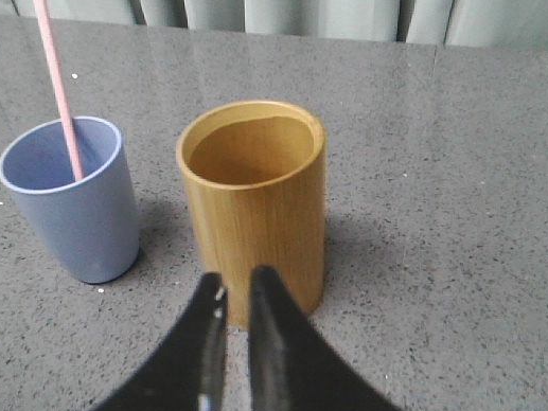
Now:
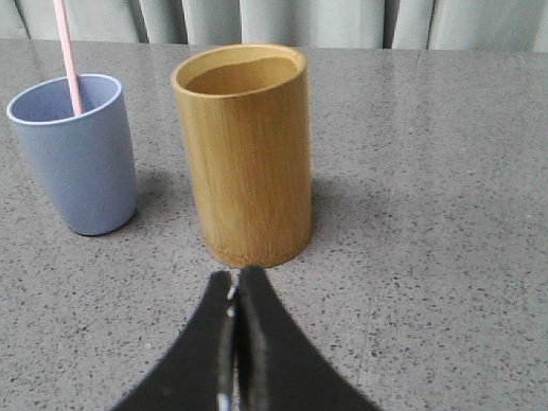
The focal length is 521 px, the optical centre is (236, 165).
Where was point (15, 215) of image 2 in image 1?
[13, 253]
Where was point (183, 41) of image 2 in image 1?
[183, 23]
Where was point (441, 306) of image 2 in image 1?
[458, 387]
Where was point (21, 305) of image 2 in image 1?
[25, 370]
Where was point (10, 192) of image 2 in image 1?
[6, 223]
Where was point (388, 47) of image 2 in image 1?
[403, 39]
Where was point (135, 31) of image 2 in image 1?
[130, 10]
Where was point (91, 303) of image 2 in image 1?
[97, 370]
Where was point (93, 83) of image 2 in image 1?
[90, 126]
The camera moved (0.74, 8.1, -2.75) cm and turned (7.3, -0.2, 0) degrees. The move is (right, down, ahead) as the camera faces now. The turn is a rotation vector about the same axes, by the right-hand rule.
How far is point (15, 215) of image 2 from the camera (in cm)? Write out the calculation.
In image 1: (13, 253)
Lens distortion: small
Without the rotation = (13, 253) rotated by (-7.3, 0.2, 0) degrees = (8, 323)
Disparity in y = 323 − 215 = 108 px
Pixels from centre = 323 − 165 = 158 px
Depth = (focal length × move down − pixels from centre × move ahead) ÷ disparity = (521 × 8.1 − 158 × (-2.75)) ÷ 108 = (4220.1 − (-434.5)) ÷ 108 = 4654.6 ÷ 108 = 43.1 cm
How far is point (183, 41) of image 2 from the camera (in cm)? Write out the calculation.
In image 1: (183, 23)
Lens distortion: small
Without the rotation = (183, 23) rotated by (-7.3, 0.2, 0) degrees = (186, 92)
Disparity in y = 92 − 41 = 51 px
Pixels from centre = 92 − 165 = -73 px
Depth = (focal length × move down − pixels from centre × move ahead) ÷ disparity = (521 × 8.1 − (-73) × (-2.75)) ÷ 51 = (4220.1 − 200.75) ÷ 51 = 4019.35 ÷ 51 = 78.8 cm
